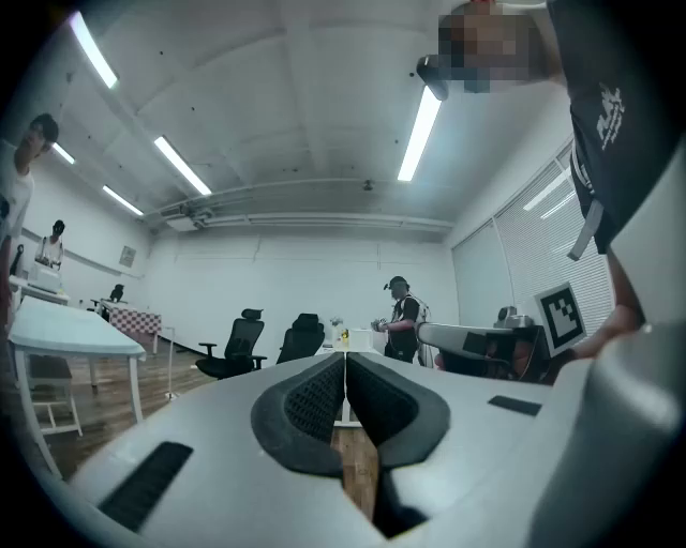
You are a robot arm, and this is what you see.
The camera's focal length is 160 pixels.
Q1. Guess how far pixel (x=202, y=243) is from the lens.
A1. Approx. 318.0 centimeters.

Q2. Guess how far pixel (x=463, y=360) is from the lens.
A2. Approx. 13.8 centimeters.

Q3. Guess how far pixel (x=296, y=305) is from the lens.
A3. Approx. 276.9 centimeters.

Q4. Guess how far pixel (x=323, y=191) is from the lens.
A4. Approx. 287.9 centimeters.

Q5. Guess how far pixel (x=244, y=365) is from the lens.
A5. Approx. 144.6 centimeters.

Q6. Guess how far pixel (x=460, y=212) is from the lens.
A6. Approx. 244.2 centimeters.

